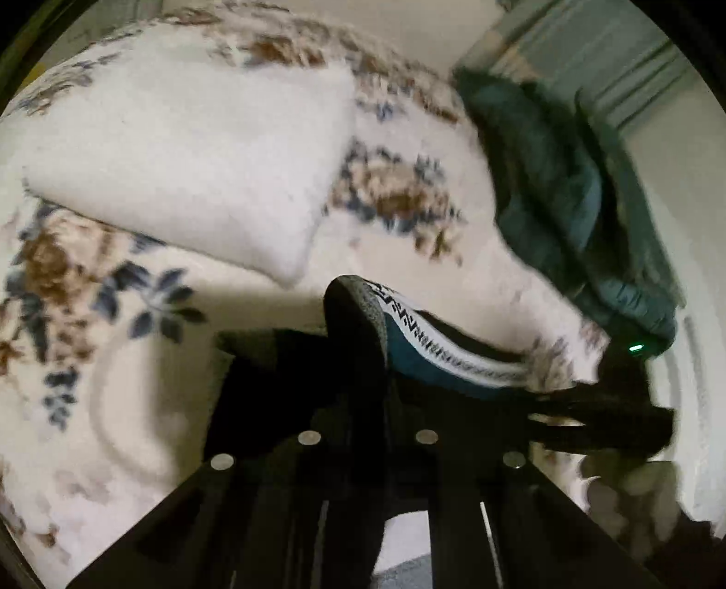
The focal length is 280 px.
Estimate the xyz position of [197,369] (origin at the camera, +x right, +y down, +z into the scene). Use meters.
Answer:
(-0.102, 0.045, 0.147)

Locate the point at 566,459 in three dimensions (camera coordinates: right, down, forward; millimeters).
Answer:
(319, 251, 295)

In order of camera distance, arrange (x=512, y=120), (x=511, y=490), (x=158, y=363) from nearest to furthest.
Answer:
1. (x=511, y=490)
2. (x=158, y=363)
3. (x=512, y=120)

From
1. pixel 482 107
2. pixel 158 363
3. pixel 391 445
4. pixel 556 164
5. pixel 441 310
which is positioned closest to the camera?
pixel 391 445

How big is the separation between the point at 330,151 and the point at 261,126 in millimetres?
62

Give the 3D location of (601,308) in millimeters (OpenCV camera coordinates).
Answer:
(548, 22, 475)

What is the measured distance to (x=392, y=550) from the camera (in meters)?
0.144

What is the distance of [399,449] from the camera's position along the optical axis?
7.1cm

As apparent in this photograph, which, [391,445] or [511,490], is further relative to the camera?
[391,445]

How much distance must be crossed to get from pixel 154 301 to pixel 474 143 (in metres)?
0.662

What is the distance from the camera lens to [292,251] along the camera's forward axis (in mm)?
197

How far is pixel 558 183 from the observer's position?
1.032ft

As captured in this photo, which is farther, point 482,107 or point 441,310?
point 482,107

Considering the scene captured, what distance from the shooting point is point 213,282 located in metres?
0.175

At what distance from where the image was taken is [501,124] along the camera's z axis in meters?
0.425

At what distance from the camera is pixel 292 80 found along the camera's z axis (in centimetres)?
21.8

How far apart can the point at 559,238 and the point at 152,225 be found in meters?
0.499

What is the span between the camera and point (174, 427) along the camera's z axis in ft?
0.410

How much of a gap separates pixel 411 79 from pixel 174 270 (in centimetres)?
72.7

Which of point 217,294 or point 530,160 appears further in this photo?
point 530,160

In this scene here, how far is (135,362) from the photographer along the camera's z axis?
0.127 metres

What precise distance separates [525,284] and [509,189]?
0.155 meters

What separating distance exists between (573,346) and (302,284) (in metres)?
0.518
